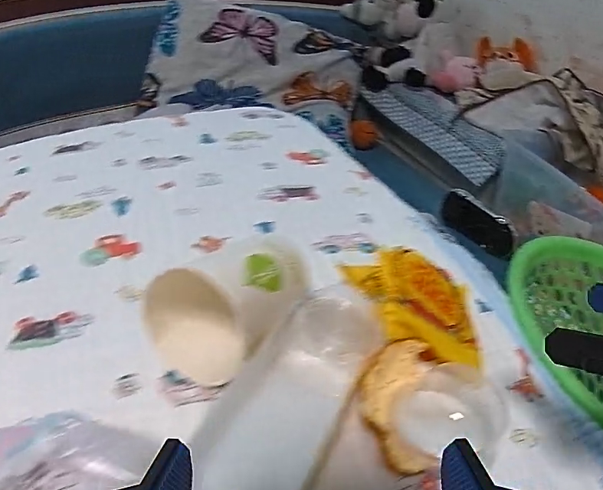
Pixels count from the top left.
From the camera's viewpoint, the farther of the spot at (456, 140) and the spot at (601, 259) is the spot at (456, 140).
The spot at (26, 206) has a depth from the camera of 382 mm.
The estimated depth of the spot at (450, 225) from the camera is 1013 mm.
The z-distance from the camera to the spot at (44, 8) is 1174 mm.
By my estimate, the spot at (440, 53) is 1237 mm from the camera.
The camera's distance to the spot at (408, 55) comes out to 1277 mm.
